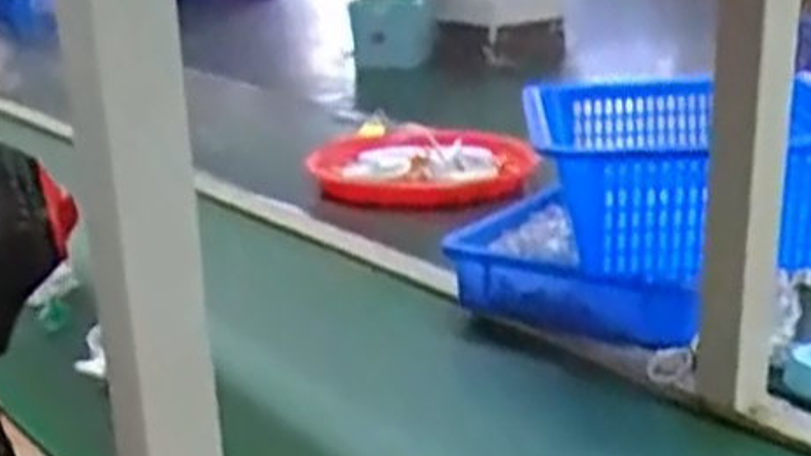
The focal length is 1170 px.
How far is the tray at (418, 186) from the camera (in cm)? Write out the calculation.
Opposite edges: (304, 167), (537, 167)
Real span ≈ 29.5 cm
Apparent span = 537 - 304 = 233 px
Distance from the camera = focal length · real span / apparent span = 1170 · 29.5 / 233 = 148.1 cm
